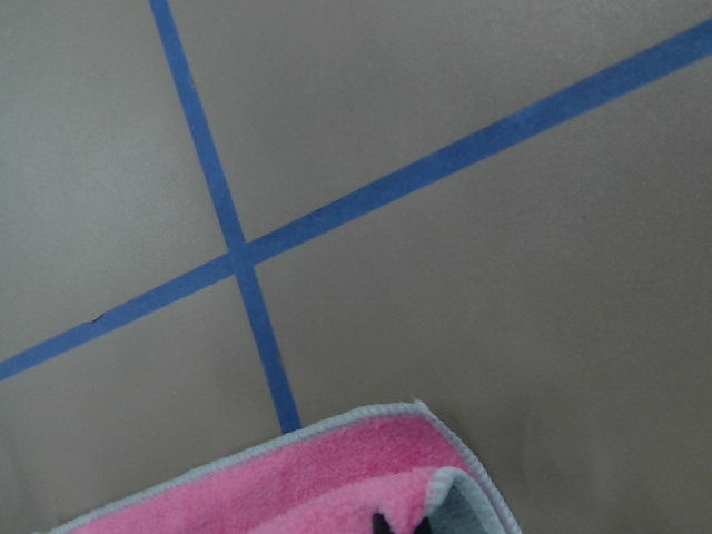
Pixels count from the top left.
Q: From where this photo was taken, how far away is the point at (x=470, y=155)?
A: 18.2 centimetres
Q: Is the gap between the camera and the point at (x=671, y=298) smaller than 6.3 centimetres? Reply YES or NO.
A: NO
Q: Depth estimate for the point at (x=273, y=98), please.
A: 21.6 centimetres
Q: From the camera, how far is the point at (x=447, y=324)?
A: 18.5 centimetres
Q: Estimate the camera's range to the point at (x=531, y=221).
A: 17.3 centimetres
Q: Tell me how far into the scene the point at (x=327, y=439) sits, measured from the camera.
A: 19.9 centimetres
